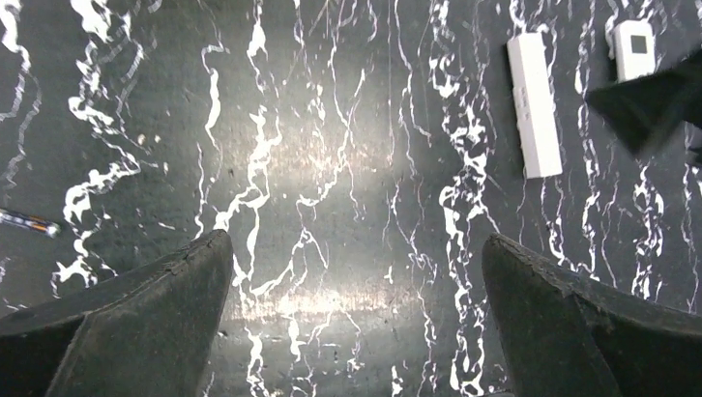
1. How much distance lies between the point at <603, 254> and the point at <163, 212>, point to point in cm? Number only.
47.8
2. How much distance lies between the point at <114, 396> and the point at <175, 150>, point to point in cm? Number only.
28.8
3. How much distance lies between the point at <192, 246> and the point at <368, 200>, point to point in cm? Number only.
27.5
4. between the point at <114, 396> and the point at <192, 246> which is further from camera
point at <192, 246>
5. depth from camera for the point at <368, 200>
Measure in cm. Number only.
39.4
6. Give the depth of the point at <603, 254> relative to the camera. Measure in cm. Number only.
48.7
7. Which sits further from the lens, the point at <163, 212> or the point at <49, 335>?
point at <163, 212>
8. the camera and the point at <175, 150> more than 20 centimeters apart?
yes
